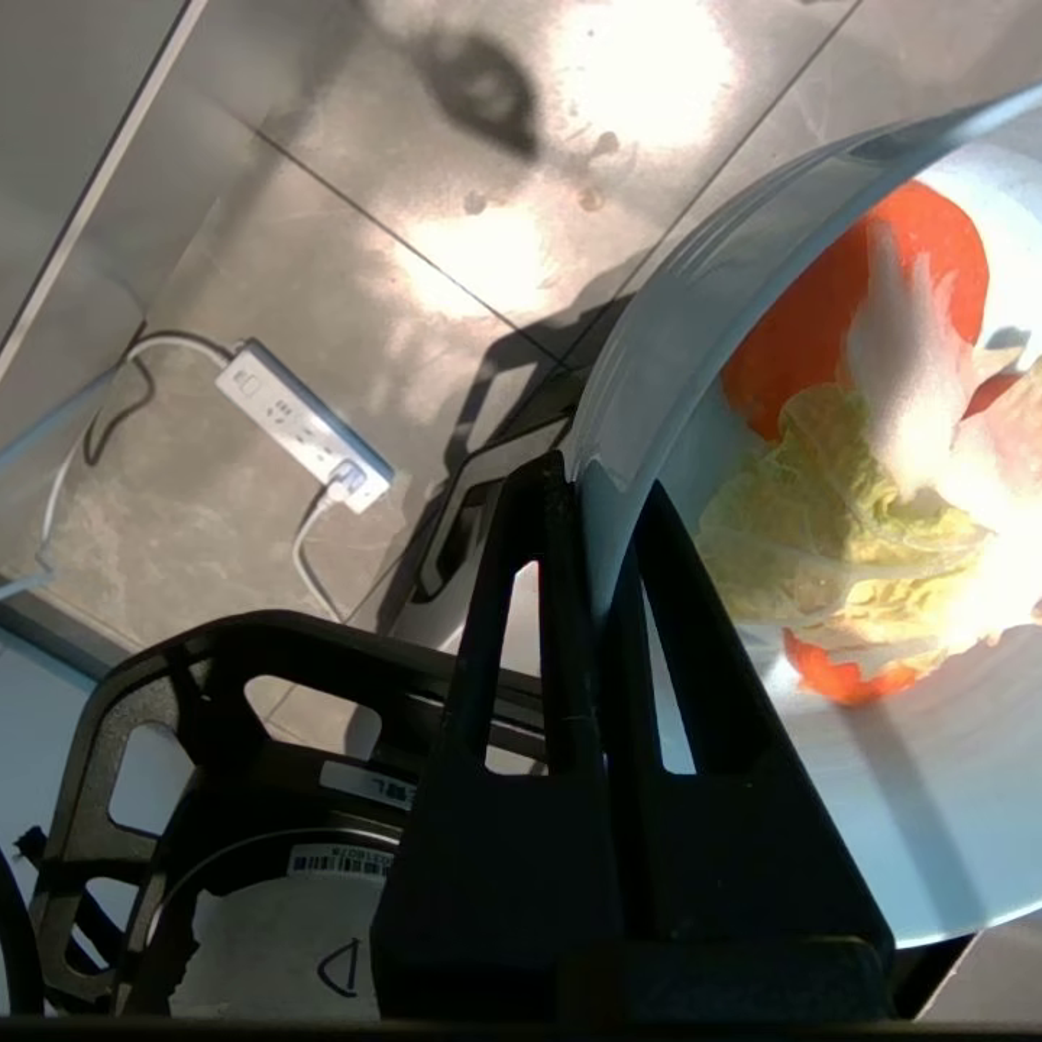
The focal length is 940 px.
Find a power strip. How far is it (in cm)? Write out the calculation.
Location: (256, 381)
Endpoints: (233, 360), (377, 496)
Apparent span = √((377 − 233)² + (496 − 360)²) = 198 px
Physical span ≈ 20.7 cm
Depth = focal length × physical span ÷ apparent span = 940 × 20.7 ÷ 198 = 98.3 cm
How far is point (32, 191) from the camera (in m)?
0.435
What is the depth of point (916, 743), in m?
0.217
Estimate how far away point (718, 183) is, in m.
0.880
